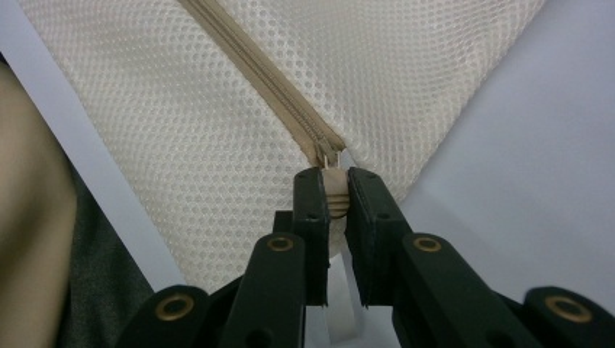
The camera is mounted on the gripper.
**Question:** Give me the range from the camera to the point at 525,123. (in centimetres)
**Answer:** 14

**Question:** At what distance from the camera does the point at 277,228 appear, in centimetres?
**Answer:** 8

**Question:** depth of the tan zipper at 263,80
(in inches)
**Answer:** 4

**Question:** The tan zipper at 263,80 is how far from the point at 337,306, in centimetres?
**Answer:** 8

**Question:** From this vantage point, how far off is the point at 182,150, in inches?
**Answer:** 4

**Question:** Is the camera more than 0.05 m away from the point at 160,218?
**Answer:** yes

